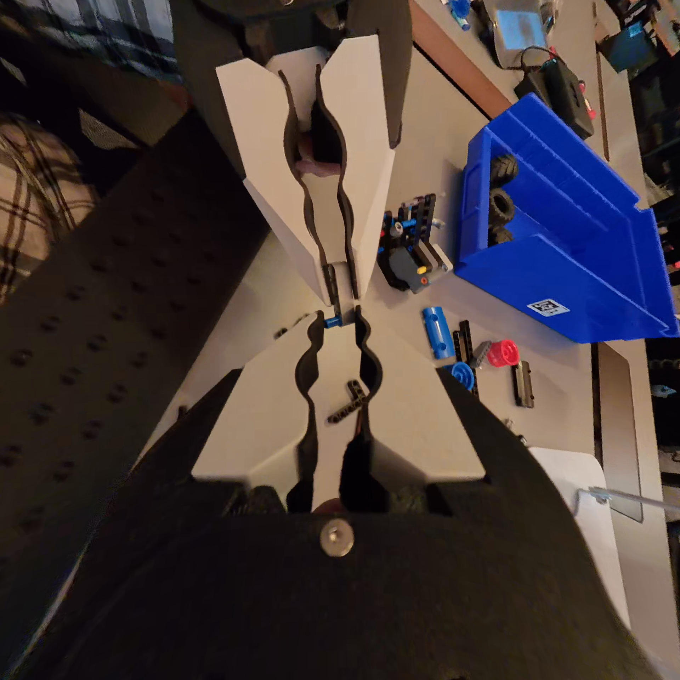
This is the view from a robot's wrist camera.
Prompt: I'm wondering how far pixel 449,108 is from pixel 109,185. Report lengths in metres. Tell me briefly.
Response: The 3D distance between pixel 109,185 and pixel 449,108 comes to 0.473m.

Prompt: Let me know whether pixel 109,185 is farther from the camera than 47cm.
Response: No

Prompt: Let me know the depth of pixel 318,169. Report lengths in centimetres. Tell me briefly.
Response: From the viewpoint of this photo, pixel 318,169 is 17.6cm away.

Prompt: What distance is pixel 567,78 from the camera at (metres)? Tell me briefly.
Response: The camera is separated from pixel 567,78 by 0.461m.

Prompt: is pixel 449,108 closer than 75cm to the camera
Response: Yes

